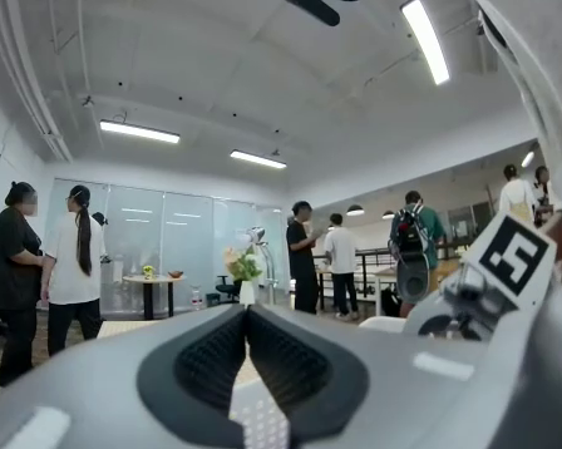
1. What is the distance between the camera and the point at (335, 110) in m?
approximately 3.42 m
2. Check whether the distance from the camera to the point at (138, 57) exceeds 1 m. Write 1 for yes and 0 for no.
1
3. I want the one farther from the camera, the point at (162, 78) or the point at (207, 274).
the point at (207, 274)
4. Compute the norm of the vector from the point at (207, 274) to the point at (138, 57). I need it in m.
approximately 3.91 m
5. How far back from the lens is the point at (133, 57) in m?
approximately 1.50 m
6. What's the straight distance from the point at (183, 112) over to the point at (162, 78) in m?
approximately 0.67 m
